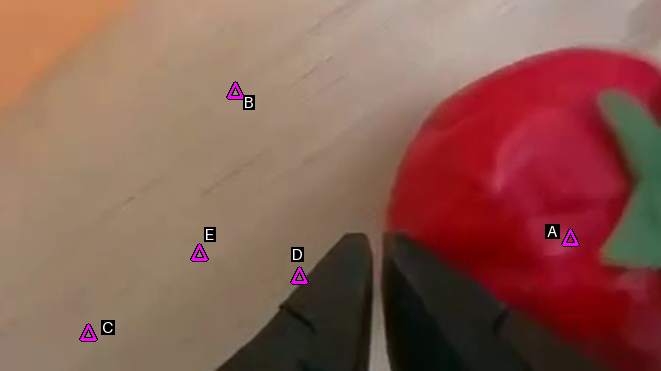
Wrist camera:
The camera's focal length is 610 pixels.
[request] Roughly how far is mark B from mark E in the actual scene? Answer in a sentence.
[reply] Taking depth into account, mark B and mark E are 0.039 metres apart.
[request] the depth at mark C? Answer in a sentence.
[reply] The distance between the camera and mark C comes out to 0.141 metres.
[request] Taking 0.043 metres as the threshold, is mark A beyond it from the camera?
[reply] Yes
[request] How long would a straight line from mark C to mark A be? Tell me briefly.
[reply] Straight-line distance, mark C to mark A: 0.107 metres.
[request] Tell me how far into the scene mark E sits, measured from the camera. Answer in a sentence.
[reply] The distance between the lens and mark E is 0.144 metres.
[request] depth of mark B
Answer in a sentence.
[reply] The camera sees mark B at a depth of 0.143 metres.
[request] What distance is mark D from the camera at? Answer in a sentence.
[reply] Seen from the camera, mark D lies at a depth of 0.147 metres.
